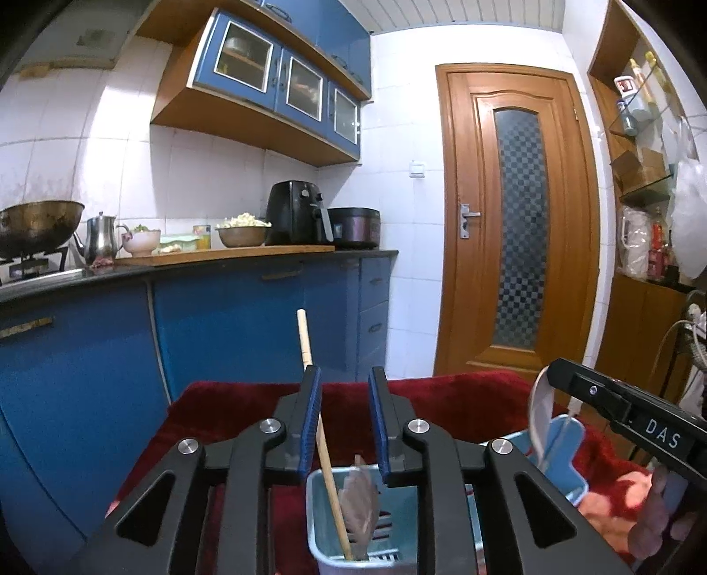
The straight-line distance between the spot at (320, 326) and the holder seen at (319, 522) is 833 millimeters.
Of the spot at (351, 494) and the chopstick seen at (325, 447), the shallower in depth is the spot at (351, 494).
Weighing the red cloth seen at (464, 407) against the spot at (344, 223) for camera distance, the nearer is the red cloth seen at (464, 407).
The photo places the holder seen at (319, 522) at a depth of 99 millimeters.
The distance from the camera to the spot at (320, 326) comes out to 927 millimeters.
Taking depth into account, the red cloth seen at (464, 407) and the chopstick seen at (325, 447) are 290 millimeters apart.
